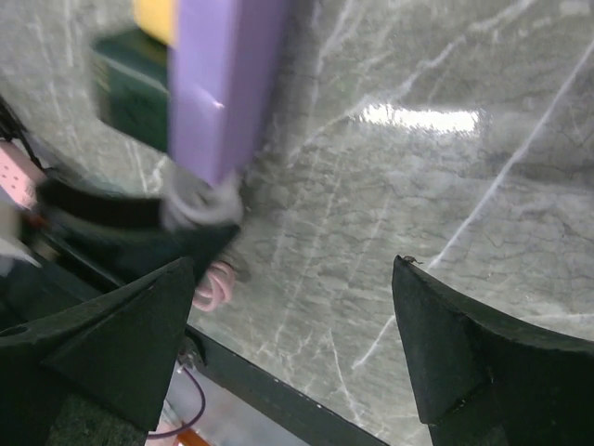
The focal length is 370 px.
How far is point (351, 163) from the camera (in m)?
0.216
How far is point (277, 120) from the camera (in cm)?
23.2
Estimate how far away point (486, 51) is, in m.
0.147
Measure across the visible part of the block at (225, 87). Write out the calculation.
Actual size: about 5.8 cm
Opposite edges: (169, 77), (270, 95)
Size in the image = sqrt((270 - 169)^2 + (95 - 77)^2) = 103 px
